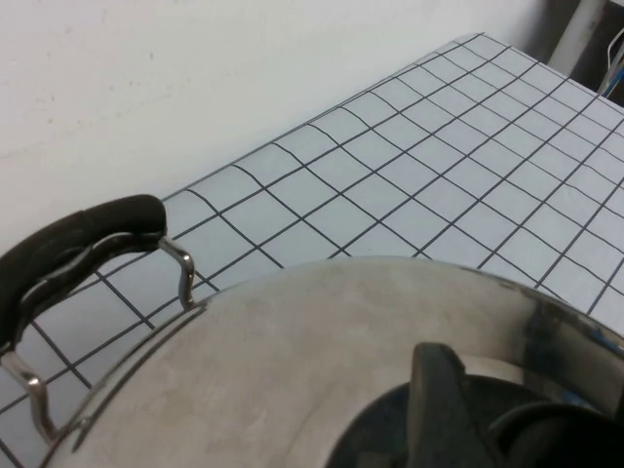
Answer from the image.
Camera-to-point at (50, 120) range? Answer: 0.323 m
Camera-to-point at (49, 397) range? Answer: 0.308 m
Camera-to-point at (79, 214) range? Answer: 0.192 m
